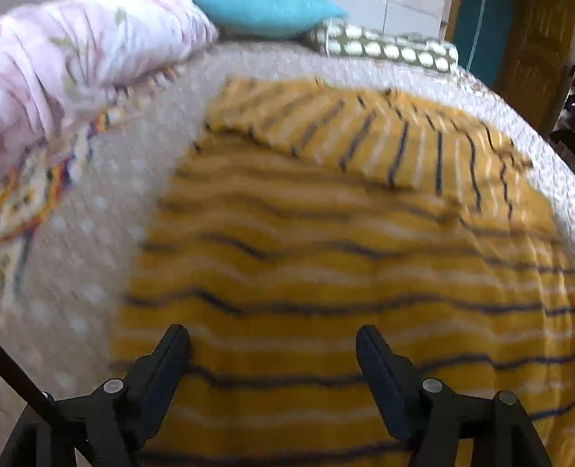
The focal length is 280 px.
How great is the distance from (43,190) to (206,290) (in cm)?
26.8

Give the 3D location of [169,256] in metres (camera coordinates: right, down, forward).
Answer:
(-0.076, 0.014, 0.170)

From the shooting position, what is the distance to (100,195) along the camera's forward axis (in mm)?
220

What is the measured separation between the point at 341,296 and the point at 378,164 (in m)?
0.139

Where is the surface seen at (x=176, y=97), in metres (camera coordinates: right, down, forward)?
(-0.171, -0.219, 0.381)

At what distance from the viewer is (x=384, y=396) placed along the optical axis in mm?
77

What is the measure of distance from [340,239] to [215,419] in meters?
0.132

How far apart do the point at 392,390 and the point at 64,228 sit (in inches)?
10.47

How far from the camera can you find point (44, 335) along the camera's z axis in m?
0.122

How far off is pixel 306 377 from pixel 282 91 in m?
0.329

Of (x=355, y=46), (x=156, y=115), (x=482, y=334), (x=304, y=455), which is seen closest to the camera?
(x=304, y=455)

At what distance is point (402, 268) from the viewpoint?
6.65 inches

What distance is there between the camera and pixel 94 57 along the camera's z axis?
0.312 m

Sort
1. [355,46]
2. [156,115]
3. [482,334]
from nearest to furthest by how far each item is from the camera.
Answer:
1. [482,334]
2. [156,115]
3. [355,46]

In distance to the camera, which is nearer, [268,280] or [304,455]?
[304,455]

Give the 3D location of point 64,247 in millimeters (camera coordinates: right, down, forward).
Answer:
(-184, 7, 178)

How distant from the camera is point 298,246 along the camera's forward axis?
18.0 centimetres

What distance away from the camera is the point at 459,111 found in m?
0.365

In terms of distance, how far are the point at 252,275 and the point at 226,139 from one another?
0.528 feet

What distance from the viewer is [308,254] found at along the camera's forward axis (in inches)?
6.89

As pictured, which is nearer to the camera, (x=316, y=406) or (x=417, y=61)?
(x=316, y=406)

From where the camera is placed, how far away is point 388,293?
0.522 ft

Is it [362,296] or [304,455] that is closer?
[304,455]
